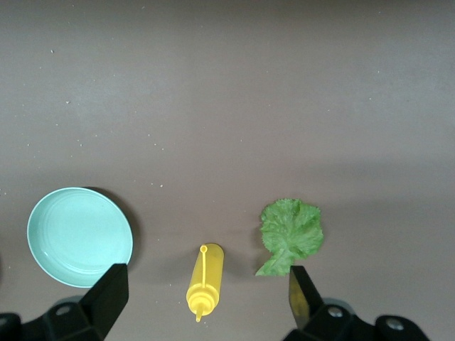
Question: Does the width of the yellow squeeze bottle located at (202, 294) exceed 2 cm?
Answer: yes

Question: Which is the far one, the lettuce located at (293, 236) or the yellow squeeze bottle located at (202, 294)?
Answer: The lettuce is the farther one.

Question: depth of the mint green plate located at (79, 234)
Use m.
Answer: It's 0.527 m away.

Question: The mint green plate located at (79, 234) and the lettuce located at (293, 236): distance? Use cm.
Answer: The distance is about 40.6 cm.

